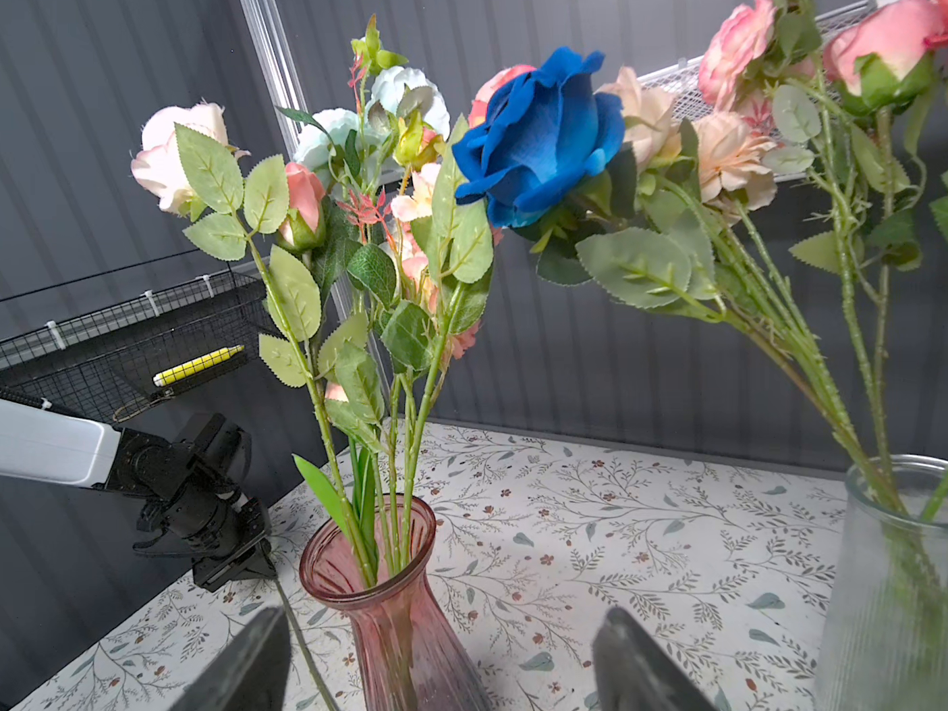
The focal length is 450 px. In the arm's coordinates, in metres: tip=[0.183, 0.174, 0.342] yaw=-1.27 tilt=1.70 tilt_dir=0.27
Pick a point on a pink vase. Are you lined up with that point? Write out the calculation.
Pink vase: at (424, 692)
Spot straight below the gripper: below the image
Offset right in the image ≈ -0.065 m
Offset up in the image ≈ 0.167 m
Image right, in the arm's axes = (cos(yaw), sin(yaw)) = (cos(-1.27), sin(-1.27)) = (0.296, -0.955)
Image up, in the arm's axes = (-sin(yaw), cos(yaw)) = (0.955, 0.296)
Move = offset right × image right + offset up × image up = -0.065 × (0.296, -0.955) + 0.167 × (0.955, 0.296) = (0.140, 0.112) m
Goal = tip + move = (0.183, 0.174) + (0.140, 0.112) = (0.323, 0.286) m
Length of the move = √(0.140² + 0.112²) = 0.179 m
Lined up (within 0.02 m)? 0.179 ≥ 0.02, so no
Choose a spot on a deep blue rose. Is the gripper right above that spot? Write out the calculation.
Deep blue rose: at (550, 135)
Spot straight below the gripper: below the image
Offset right in the image ≈ 0.068 m
Offset up in the image ≈ 0.130 m
Image right, in the arm's axes = (cos(yaw), sin(yaw)) = (cos(-1.27), sin(-1.27)) = (0.296, -0.955)
Image up, in the arm's axes = (-sin(yaw), cos(yaw)) = (0.955, 0.296)
Move = offset right × image right + offset up × image up = 0.068 × (0.296, -0.955) + 0.130 × (0.955, 0.296) = (0.144, -0.026) m
Goal = tip + move = (0.183, 0.174) + (0.144, -0.026) = (0.327, 0.148) m
Length of the move = √(0.144² + (-0.026)²) = 0.146 m
Lined up (within 0.02 m)? 0.146 ≥ 0.02, so no
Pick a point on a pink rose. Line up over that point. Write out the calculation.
Pink rose: at (739, 42)
Spot straight below the gripper: below the image
Offset right in the image ≈ 0.239 m
Offset up in the image ≈ 0.281 m
Image right, in the arm's axes = (cos(yaw), sin(yaw)) = (cos(-1.27), sin(-1.27)) = (0.296, -0.955)
Image up, in the arm's axes = (-sin(yaw), cos(yaw)) = (0.955, 0.296)
Move = offset right × image right + offset up × image up = 0.239 × (0.296, -0.955) + 0.281 × (0.955, 0.296) = (0.339, -0.145) m
Goal = tip + move = (0.183, 0.174) + (0.339, -0.145) = (0.522, 0.029) m
Length of the move = √(0.339² + (-0.145)²) = 0.369 m
Lined up before moving (within 0.02 m)? 0.369 ≥ 0.02, so no
